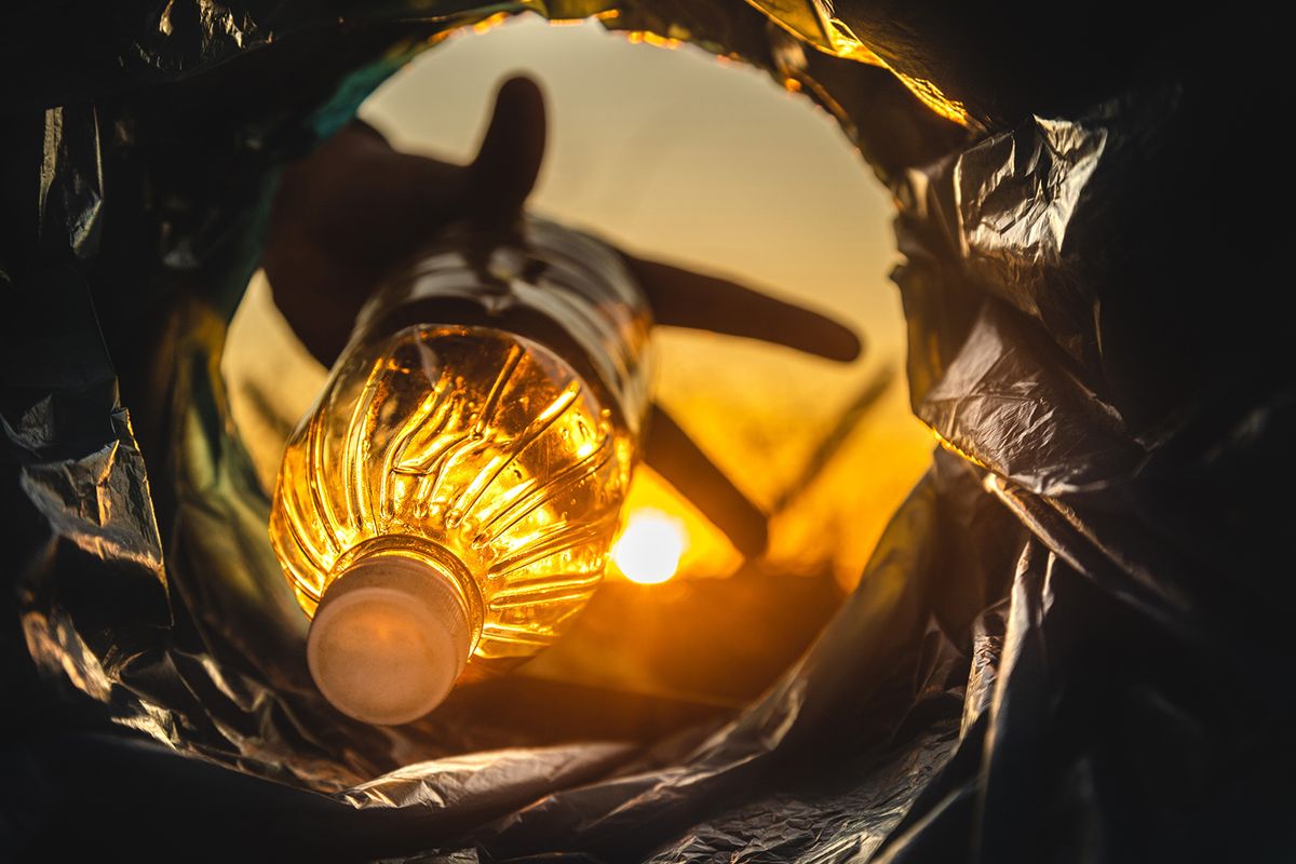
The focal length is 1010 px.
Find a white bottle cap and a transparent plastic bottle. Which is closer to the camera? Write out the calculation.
White bottle cap: at (388, 640), depth ≈ 16.4 cm
Transparent plastic bottle: at (464, 467), depth ≈ 21.3 cm
Comparison: 16.4 < 21.3
Closer to the camera: white bottle cap
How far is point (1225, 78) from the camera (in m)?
0.135
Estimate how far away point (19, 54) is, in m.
0.158
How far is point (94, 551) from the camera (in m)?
0.173
